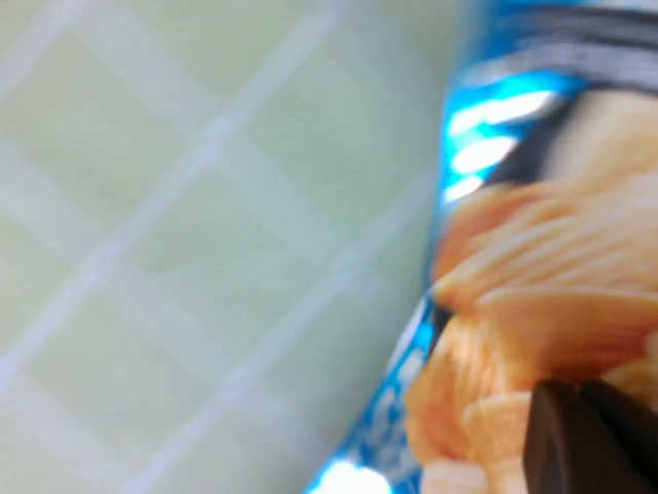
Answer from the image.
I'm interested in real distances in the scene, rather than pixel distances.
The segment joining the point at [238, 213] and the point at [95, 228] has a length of 3.8 cm.
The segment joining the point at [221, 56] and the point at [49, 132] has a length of 4.9 cm.
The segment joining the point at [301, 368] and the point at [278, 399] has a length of 1.1 cm.
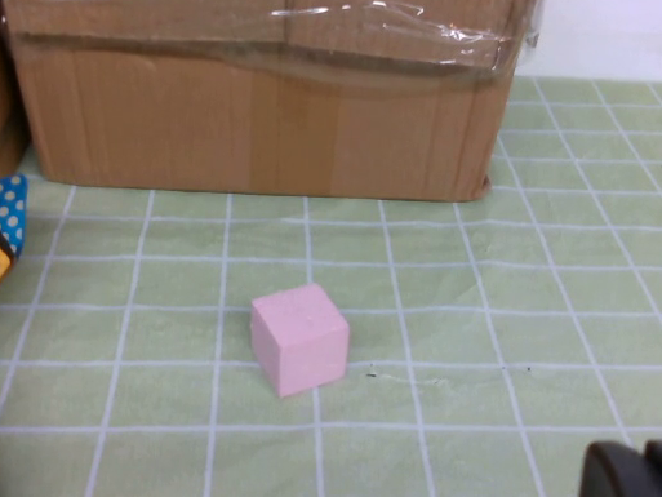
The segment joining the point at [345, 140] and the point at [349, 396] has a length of 17.3 cm.
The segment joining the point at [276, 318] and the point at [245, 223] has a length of 12.7 cm.
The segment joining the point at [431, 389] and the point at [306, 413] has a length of 6.6 cm.
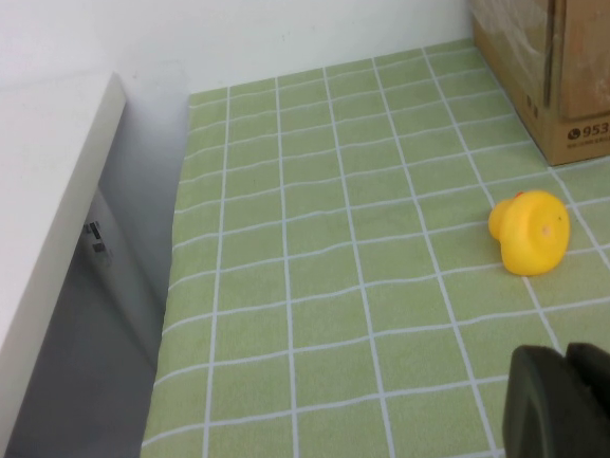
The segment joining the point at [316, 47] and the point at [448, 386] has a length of 42.4 cm.
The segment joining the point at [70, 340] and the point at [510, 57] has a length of 57.9 cm.
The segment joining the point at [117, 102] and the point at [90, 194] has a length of 15.3 cm.
